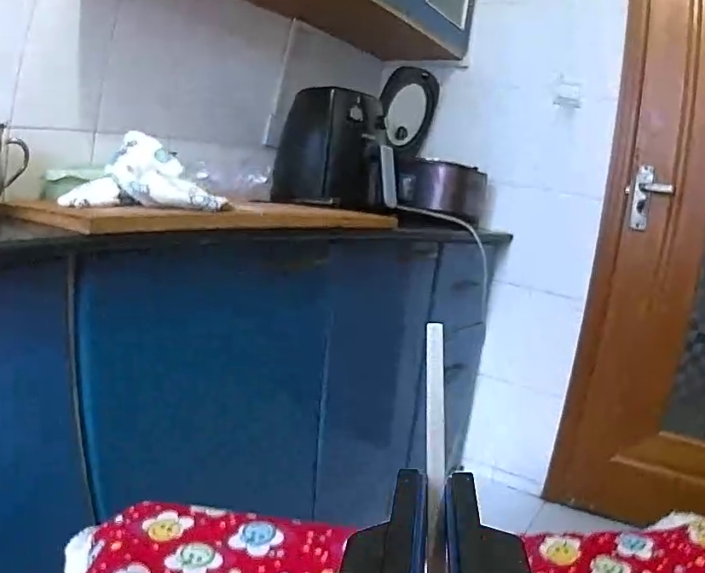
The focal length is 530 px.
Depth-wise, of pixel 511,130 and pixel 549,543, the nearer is pixel 549,543.
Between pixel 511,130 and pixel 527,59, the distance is 0.2 m.
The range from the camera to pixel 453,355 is 1.4 m.
